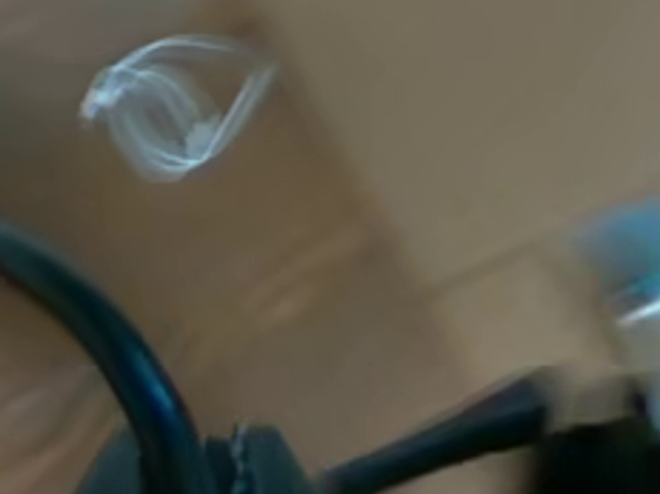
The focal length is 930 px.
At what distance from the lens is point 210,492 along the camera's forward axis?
0.08 m

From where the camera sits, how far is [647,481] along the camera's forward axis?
0.25m

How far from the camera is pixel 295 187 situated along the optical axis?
901 mm

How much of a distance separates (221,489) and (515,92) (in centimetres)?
86.0

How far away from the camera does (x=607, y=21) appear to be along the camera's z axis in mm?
849

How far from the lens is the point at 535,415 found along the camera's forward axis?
27.4 centimetres

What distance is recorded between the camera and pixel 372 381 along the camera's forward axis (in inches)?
33.75

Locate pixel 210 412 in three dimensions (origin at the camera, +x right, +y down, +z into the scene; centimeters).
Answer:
(-8.8, 11.7, 67.3)

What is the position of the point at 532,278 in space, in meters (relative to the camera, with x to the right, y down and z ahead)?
(0.193, 0.028, 0.955)

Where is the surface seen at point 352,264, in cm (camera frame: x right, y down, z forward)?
(1.8, 1.5, 92.0)

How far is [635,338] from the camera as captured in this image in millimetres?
224

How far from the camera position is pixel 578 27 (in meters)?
0.86

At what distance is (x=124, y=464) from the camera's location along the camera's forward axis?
0.08 meters

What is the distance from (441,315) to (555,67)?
11.24 inches

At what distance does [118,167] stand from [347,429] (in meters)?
0.29
